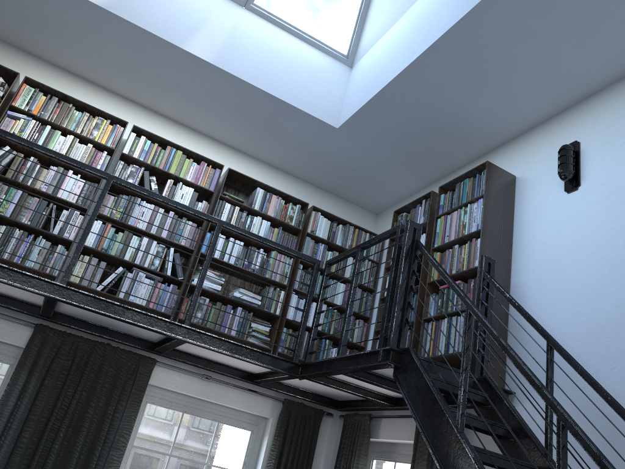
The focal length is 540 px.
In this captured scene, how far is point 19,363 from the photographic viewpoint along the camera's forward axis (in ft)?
12.8

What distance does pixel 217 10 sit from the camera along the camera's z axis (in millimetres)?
4525

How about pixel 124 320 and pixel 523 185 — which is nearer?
pixel 124 320

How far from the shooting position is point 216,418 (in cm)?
461

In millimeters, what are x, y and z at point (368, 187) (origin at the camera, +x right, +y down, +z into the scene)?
(568, -254, 5496)

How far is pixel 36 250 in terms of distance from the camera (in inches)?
158

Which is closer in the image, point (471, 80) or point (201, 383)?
point (471, 80)

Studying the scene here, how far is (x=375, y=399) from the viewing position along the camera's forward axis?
164 inches

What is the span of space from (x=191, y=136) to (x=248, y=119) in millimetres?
667

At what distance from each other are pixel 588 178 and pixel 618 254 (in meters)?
0.62

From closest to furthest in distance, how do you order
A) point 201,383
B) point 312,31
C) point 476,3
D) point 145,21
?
point 476,3 < point 145,21 < point 201,383 < point 312,31

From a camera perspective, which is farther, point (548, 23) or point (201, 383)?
point (201, 383)

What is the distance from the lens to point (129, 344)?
4282 millimetres

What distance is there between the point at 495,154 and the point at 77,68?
12.1 feet

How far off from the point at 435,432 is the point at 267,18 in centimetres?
362

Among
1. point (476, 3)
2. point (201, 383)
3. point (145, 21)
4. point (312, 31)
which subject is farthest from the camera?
point (312, 31)

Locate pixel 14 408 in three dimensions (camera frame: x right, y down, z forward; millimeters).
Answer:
(-2080, 1366, 3782)

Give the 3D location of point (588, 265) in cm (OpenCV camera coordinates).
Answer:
(165, 32, 322)

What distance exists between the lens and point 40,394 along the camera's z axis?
12.7ft

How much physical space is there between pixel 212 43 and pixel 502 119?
2378 mm

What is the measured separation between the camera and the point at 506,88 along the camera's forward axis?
12.7ft

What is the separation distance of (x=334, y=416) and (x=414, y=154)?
98.5 inches

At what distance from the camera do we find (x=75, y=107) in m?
4.60
